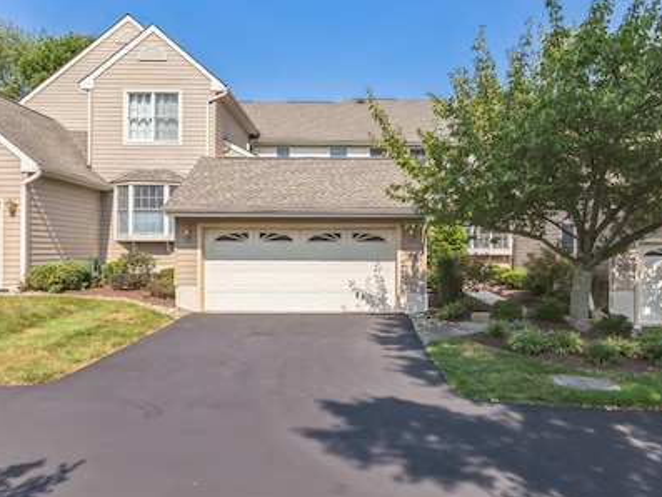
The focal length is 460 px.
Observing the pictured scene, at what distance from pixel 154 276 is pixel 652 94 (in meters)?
12.7

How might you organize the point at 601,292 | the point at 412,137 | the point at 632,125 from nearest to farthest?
the point at 632,125, the point at 601,292, the point at 412,137

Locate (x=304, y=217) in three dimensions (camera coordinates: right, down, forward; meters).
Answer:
(-0.63, -0.77, 11.49)

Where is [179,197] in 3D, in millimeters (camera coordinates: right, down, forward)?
(-3800, -1290, 11947)

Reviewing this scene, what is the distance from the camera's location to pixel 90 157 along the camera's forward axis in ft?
53.5

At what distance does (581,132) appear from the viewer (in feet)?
21.0

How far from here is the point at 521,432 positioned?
4563 mm

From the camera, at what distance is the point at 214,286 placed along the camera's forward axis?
12.0 m

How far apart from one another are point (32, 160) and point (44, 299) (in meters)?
4.12

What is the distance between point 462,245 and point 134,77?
13.0 m

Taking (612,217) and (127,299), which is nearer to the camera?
(612,217)

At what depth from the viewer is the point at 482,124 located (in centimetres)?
779

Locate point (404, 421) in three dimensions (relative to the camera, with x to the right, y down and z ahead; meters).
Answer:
(0.82, 1.89, 4.97)

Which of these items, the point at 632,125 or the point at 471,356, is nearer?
the point at 632,125

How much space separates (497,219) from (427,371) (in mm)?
3367

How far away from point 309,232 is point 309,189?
1277 mm

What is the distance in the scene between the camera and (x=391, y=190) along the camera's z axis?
1075cm

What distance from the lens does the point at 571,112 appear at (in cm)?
604

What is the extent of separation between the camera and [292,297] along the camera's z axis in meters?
11.9

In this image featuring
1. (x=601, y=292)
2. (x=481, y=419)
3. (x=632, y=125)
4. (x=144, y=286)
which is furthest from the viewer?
(x=144, y=286)

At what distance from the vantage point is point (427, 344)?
8.41 meters

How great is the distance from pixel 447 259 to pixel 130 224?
10393 mm
